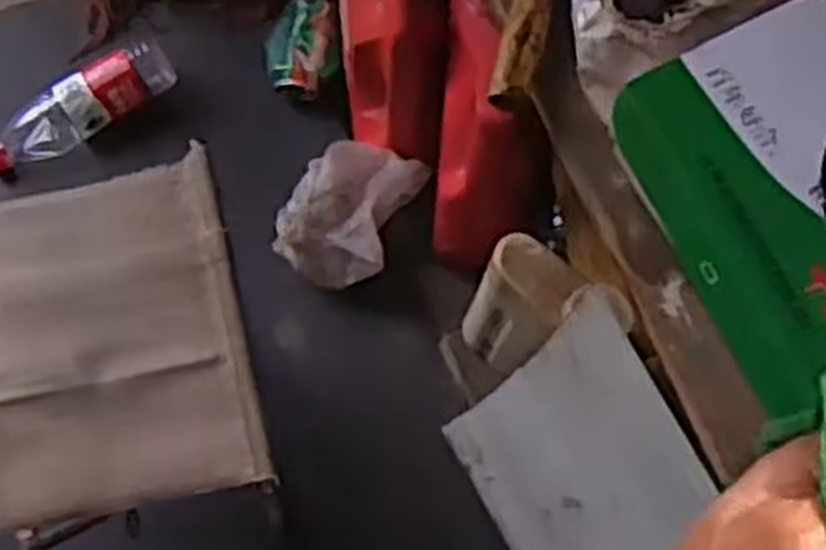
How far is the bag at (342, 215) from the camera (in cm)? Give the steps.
Opposite edges: (382, 148), (312, 284)
Actual span ≈ 15.5 cm
Span in the image = √((382 − 312)² + (284 − 148)²) = 153 px
Focal length ≈ 1140 px
Depth = focal length × actual span ÷ span in the image = 1140 × 15.5 ÷ 153 = 115.5 cm
